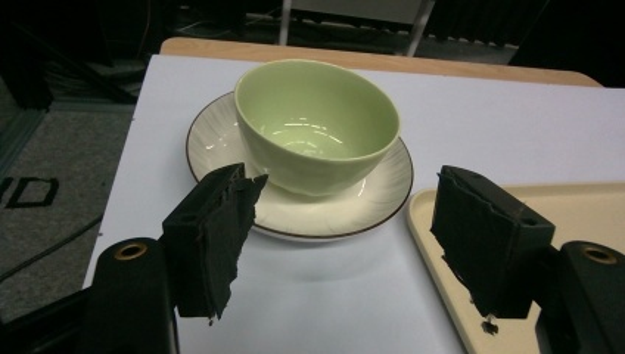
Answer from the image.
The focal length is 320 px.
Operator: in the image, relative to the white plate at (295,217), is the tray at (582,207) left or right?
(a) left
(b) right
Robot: b
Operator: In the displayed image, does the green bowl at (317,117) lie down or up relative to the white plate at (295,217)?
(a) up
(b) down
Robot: a
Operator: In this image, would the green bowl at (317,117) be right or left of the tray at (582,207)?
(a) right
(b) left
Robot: b
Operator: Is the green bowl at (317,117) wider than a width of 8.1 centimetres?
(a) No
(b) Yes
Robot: b
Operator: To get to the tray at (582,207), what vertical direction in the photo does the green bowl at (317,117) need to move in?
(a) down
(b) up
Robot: a
